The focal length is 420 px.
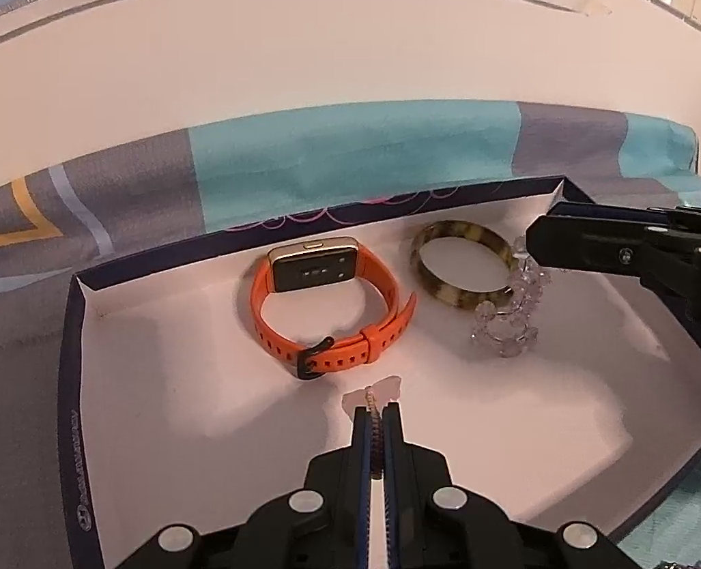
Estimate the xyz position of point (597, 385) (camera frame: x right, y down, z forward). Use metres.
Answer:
(0.121, 0.049, 0.176)

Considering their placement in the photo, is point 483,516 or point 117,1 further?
point 117,1

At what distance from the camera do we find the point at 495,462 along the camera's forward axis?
0.150 metres

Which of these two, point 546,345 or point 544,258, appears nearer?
point 544,258

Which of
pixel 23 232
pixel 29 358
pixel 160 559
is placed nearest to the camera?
pixel 160 559

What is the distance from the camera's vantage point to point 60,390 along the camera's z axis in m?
0.128

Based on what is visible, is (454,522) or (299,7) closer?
(454,522)

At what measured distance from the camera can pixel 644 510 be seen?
0.106 meters

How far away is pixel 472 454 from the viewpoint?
0.152 meters

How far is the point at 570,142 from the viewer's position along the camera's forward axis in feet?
1.135

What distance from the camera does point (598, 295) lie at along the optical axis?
0.219 metres

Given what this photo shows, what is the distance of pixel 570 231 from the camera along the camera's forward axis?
5.14 inches

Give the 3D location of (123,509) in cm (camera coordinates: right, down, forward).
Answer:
(-8.8, 8.3, 12.5)

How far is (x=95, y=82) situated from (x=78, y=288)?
0.127 meters

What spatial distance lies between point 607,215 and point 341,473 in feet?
0.426

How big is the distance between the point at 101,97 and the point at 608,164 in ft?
1.528

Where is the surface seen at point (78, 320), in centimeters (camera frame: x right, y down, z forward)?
(-12.4, 1.4, 16.1)

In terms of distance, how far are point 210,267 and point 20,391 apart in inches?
4.66

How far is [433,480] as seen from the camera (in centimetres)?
8.5

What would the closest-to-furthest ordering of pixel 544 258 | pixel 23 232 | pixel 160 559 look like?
pixel 160 559
pixel 544 258
pixel 23 232

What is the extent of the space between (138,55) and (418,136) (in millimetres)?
198

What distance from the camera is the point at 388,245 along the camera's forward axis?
0.228m

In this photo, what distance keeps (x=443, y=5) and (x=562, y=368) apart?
247 mm
